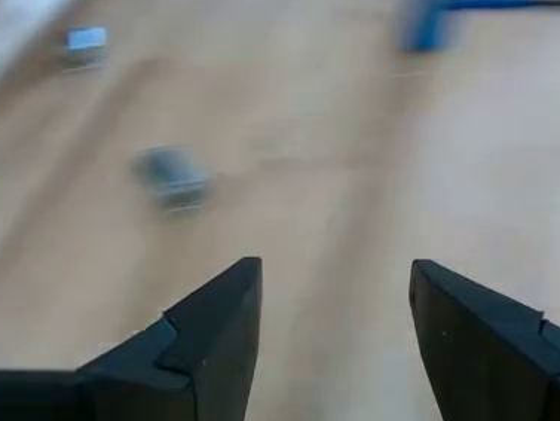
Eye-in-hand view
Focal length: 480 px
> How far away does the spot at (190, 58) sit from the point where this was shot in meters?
About 0.251 m
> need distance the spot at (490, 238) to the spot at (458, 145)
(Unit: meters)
About 0.043 m
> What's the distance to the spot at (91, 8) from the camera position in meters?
About 0.299 m
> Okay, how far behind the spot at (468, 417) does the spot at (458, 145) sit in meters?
About 0.109 m
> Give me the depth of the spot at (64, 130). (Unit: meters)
About 0.238 m
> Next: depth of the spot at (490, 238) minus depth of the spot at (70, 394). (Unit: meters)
About 0.127 m
